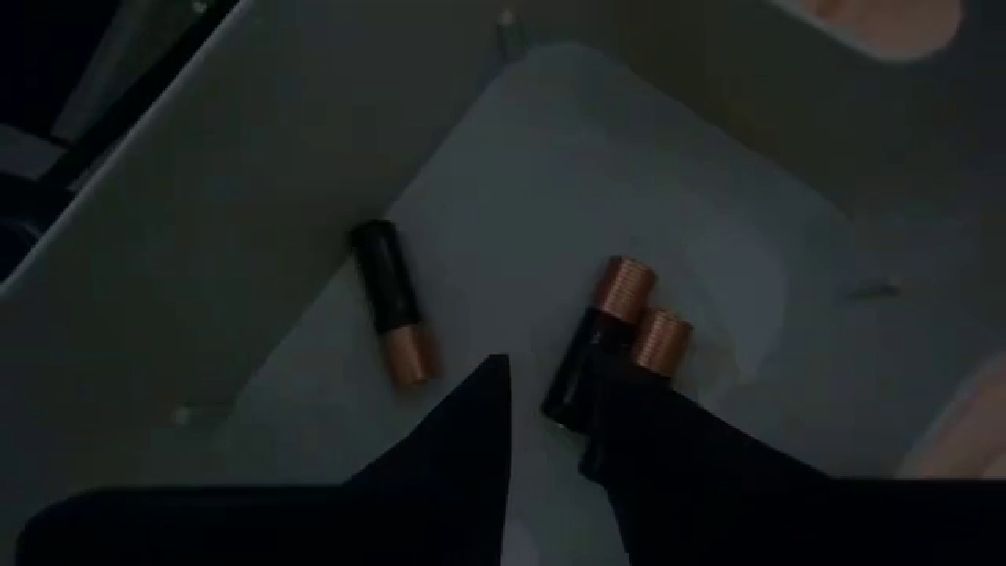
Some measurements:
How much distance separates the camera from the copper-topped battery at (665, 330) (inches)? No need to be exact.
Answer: 5
